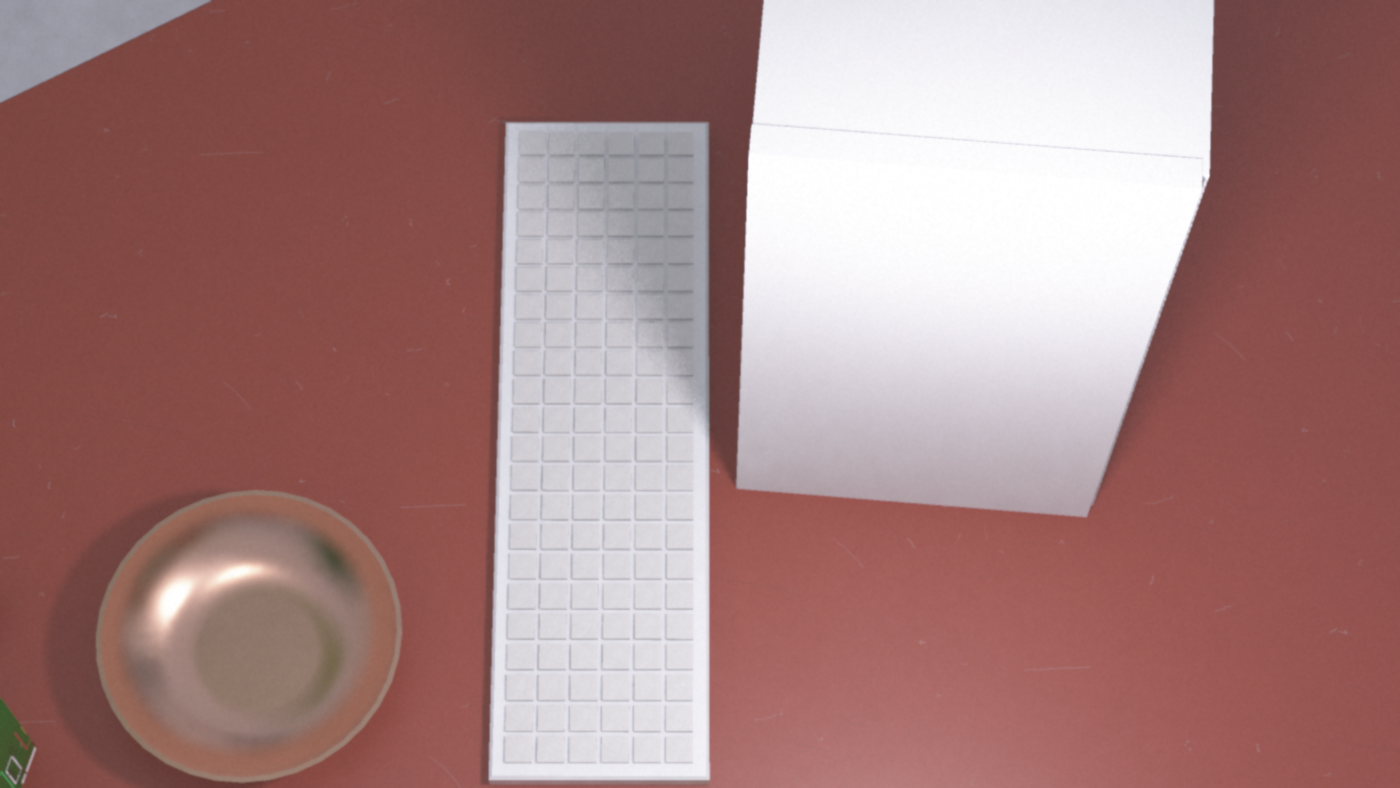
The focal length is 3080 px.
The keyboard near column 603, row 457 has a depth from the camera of 1.89 meters.
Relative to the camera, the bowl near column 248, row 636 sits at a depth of 1.86 meters.
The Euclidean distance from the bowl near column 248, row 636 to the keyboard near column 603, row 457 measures 0.24 meters.
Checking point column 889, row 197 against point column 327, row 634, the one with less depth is point column 889, row 197.
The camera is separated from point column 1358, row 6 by 2.03 meters.
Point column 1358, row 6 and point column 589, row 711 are 0.70 meters apart.
